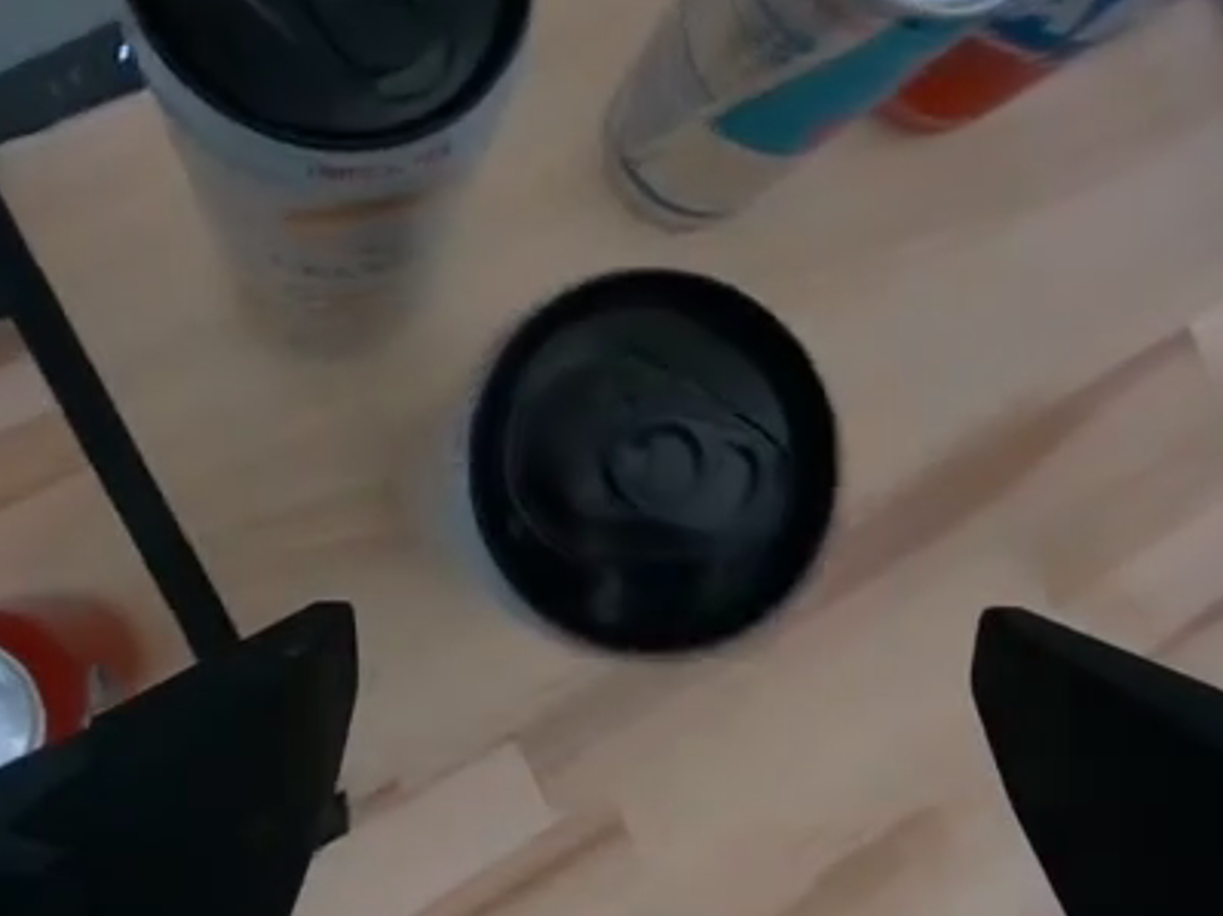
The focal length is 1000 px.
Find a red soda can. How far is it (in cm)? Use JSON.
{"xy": [1046, 26], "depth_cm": 25.2}
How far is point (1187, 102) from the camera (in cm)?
53.9
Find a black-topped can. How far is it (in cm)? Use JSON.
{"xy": [645, 458], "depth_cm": 13.6}
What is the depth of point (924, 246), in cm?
32.6
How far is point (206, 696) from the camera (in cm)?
8.0
